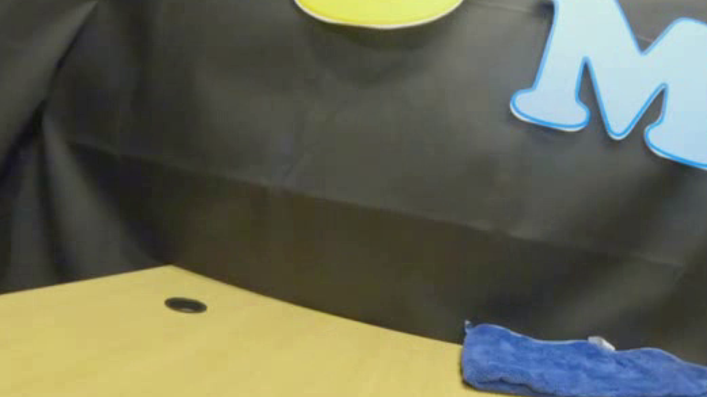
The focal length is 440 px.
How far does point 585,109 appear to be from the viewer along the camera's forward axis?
1.989 feet

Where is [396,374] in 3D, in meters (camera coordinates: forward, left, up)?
(0.448, -0.038, -0.221)

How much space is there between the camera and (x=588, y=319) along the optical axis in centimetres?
55.7

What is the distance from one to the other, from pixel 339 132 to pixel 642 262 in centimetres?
52.5

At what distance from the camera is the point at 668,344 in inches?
20.25

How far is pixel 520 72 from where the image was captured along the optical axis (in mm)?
629

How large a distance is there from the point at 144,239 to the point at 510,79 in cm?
71.7

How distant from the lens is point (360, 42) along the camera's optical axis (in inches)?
27.06

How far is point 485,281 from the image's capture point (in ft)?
1.975

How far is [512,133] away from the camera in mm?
617

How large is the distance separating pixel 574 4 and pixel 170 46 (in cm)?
75.9

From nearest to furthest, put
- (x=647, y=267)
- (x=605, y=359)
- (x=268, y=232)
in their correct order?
(x=605, y=359) → (x=647, y=267) → (x=268, y=232)

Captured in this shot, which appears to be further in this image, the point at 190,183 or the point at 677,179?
the point at 190,183

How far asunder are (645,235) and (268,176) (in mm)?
604

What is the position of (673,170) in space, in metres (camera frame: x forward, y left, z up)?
(0.546, -0.493, 0.066)

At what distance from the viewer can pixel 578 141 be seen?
59.1cm

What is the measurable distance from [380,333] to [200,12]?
74.7cm

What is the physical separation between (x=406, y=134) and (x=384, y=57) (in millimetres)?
156

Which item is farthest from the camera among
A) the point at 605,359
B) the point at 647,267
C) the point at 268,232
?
the point at 268,232

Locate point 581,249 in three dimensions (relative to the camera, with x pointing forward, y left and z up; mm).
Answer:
(570, -333, -84)

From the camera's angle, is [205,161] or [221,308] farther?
[205,161]

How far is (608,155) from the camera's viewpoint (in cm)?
57.7

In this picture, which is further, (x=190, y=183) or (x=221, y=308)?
(x=190, y=183)
